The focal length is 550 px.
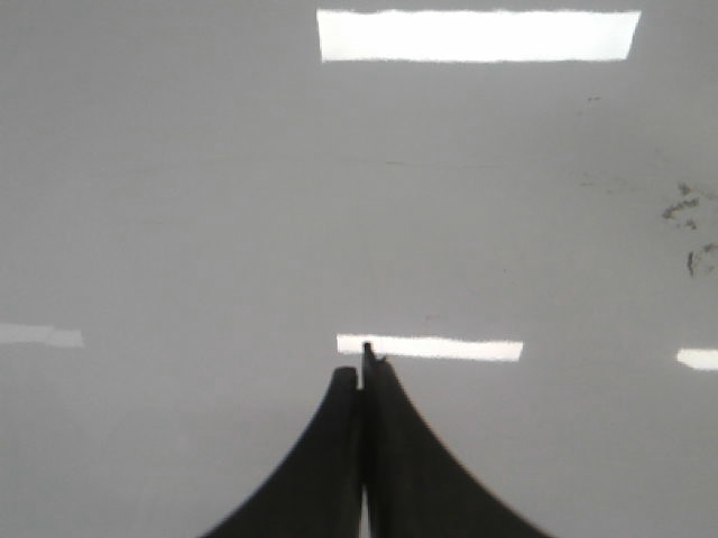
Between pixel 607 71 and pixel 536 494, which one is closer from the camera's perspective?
pixel 536 494

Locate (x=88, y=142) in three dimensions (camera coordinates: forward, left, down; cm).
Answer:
(37.3, 17.9, -7.6)

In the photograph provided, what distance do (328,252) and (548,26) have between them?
0.22 metres

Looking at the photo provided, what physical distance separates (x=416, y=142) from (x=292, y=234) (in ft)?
0.34

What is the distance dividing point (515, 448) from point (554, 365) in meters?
0.05

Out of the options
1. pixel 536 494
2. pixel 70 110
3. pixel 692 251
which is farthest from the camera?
pixel 70 110

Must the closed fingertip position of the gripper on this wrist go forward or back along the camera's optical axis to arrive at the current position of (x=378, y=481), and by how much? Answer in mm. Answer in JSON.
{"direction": "back", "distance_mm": 33}

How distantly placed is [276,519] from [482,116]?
0.34 metres

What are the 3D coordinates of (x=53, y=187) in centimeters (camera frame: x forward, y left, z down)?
(36.7, 19.9, -4.5)

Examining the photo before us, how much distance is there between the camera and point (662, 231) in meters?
0.35

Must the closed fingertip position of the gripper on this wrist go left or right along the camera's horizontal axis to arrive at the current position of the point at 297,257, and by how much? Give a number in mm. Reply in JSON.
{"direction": "left", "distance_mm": 40}

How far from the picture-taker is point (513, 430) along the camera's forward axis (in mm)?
325

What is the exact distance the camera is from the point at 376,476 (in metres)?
0.09

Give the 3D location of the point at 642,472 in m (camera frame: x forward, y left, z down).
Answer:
(0.318, -0.164, 0.123)

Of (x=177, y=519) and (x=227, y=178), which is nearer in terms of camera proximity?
(x=177, y=519)

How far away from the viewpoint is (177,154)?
370 millimetres

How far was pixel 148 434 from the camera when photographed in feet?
1.08

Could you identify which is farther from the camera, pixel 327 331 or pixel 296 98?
pixel 296 98

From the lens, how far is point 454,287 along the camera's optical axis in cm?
34.4

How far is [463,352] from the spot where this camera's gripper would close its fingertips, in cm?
22.9

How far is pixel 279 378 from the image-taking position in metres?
0.34

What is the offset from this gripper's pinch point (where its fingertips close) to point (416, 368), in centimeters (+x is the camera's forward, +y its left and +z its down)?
(21.8, -3.4, 3.6)

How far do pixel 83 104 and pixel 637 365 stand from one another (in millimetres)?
393

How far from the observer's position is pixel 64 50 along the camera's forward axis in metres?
0.39

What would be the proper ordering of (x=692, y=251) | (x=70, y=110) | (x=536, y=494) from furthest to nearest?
(x=70, y=110), (x=692, y=251), (x=536, y=494)

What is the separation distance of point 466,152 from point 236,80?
16.4cm

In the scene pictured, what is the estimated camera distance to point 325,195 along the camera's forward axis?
0.36 meters
